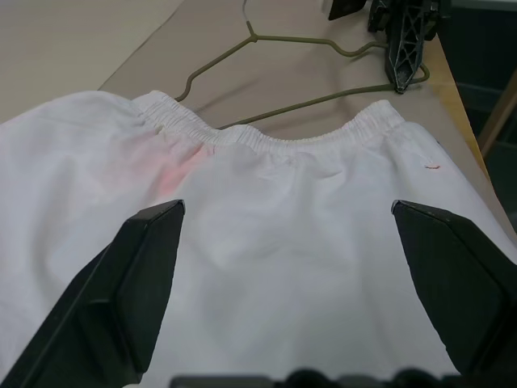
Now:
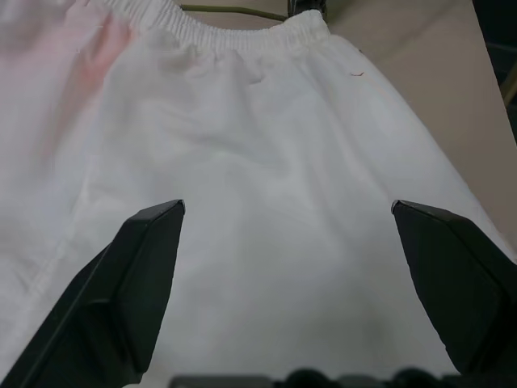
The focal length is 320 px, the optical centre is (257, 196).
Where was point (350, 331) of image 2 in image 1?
out of view
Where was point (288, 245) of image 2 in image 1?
[291, 311]
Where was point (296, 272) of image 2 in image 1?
[299, 338]
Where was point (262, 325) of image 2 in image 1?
out of view
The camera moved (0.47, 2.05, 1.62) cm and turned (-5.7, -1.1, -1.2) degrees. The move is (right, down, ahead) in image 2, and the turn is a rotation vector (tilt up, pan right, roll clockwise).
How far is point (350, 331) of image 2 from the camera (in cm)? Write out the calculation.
Match in image 1: out of view, so can't triangulate
Estimated depth ≈ 12.6 cm
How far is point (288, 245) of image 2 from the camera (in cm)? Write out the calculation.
Match in image 1: (291, 311)
Lens distortion: small
With the camera's turn undone = (291, 311) rotated by (5.7, 1.1, 1.2) degrees = (294, 277)
Parallax in y = 277 - 245 = 32 px
Pixels from centre = 277 - 196 = 81 px
Depth = (focal length · move down - pixels from centre · move ahead) / parallax = (320 · 2.05 - 81 · 1.62) / 32 = (656 - 131.22) / 32 = 524.78 / 32 = 16.4 cm
